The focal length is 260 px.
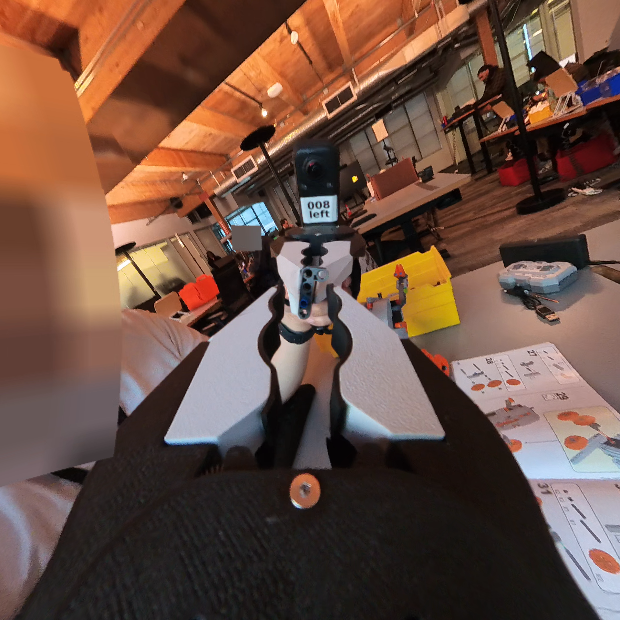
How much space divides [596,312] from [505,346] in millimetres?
121

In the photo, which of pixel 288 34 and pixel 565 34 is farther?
pixel 565 34

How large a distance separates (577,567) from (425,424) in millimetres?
247

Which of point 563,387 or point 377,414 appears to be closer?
point 377,414

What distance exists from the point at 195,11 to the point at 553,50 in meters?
6.505

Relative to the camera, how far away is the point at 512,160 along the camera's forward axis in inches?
145.28

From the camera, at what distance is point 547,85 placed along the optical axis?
7.946ft

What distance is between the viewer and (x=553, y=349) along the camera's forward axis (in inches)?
13.34

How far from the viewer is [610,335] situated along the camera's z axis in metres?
0.321

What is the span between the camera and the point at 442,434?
0.064 meters

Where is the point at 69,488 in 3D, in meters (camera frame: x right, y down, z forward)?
(-0.263, 0.196, 0.285)

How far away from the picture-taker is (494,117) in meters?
4.386

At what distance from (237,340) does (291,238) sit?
7.37 inches

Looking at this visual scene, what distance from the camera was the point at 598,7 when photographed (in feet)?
13.947

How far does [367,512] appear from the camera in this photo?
47mm

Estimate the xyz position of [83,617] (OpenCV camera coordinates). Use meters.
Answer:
(-0.032, 0.044, 0.037)

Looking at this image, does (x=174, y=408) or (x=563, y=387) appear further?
(x=563, y=387)
